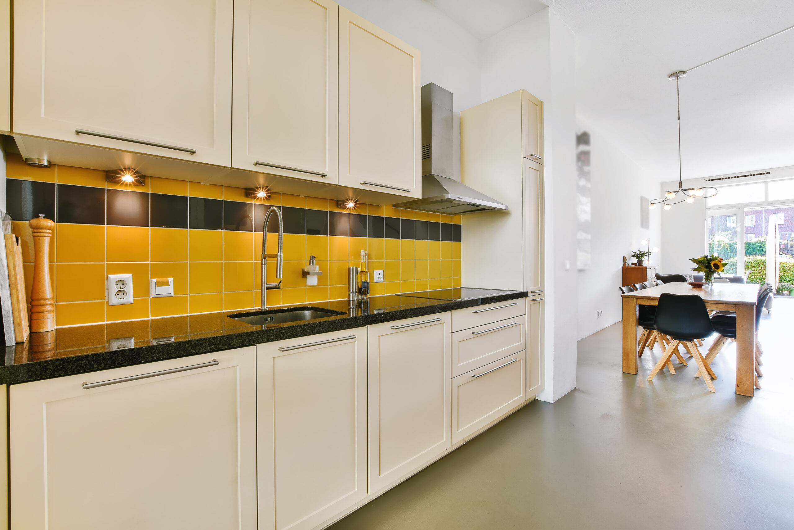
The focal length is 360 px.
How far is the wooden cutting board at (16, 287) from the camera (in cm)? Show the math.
Edges: (11, 234), (22, 342)
Physical span ≈ 33.6 cm
Apparent span = √((22 - 11)² + (342 - 234)²) = 109 px
Distance = focal length × physical span / apparent span = 360 × 33.6 / 109 = 111.0 cm
